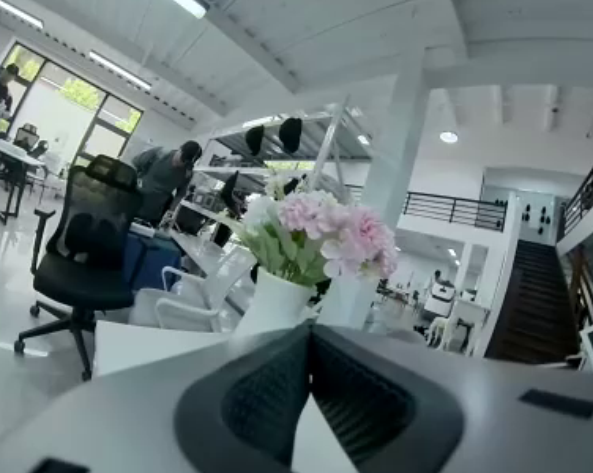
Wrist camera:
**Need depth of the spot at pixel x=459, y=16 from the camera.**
about 97.8 cm

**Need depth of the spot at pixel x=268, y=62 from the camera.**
about 221.0 cm

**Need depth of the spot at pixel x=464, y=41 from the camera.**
about 108.3 cm

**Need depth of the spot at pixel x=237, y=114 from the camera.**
about 352.1 cm

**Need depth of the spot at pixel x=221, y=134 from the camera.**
about 236.3 cm

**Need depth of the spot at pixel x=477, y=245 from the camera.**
about 507.0 cm

